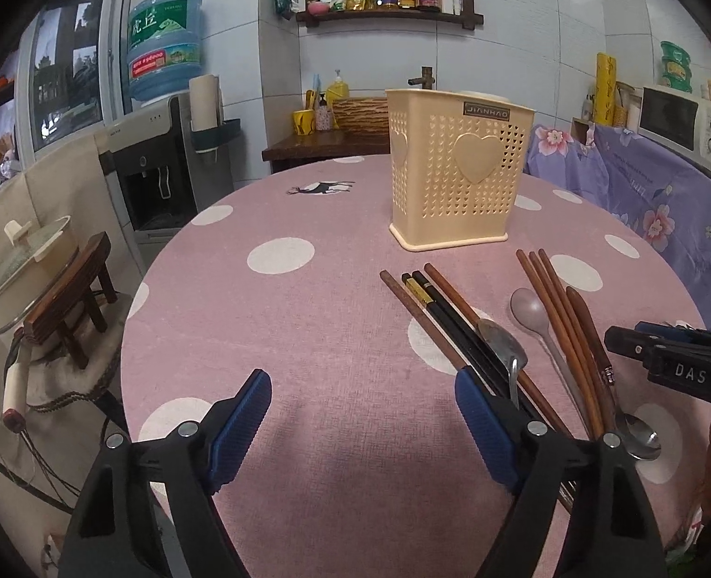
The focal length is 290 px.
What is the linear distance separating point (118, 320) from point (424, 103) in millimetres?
552

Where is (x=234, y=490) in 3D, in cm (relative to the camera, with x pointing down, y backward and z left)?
(10.3, -11.1, 6.4)

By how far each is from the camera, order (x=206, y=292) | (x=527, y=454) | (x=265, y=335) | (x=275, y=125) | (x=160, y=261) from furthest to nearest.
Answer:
(x=275, y=125) > (x=160, y=261) > (x=206, y=292) > (x=265, y=335) > (x=527, y=454)

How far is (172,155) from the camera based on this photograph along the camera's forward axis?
62.4cm

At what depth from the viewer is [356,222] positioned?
335 mm

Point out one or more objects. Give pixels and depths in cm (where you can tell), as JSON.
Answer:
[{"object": "cream perforated utensil holder", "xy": [456, 168], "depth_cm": 23.1}, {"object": "wooden-handled spoon", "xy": [638, 439]}, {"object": "pink dotted tablecloth", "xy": [316, 336], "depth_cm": 19.7}, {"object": "translucent plastic spoon", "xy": [531, 308], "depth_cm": 18.9}, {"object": "water dispenser", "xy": [148, 178]}, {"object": "small wooden stool", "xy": [68, 295]}]

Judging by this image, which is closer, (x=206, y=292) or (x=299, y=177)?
(x=206, y=292)

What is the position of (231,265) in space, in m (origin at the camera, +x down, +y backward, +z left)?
(-0.024, -0.274, 0.128)

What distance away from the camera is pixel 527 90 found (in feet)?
2.883

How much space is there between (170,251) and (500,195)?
0.393 m

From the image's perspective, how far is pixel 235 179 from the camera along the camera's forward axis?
950 millimetres

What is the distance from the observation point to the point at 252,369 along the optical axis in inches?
6.91

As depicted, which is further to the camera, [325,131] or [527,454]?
[325,131]

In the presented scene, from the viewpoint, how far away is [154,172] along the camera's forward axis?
2.228ft

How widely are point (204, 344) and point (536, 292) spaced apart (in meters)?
0.281

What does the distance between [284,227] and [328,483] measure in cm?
28.5

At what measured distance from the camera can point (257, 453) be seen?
0.130 m

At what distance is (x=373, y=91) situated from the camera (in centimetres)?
102.4
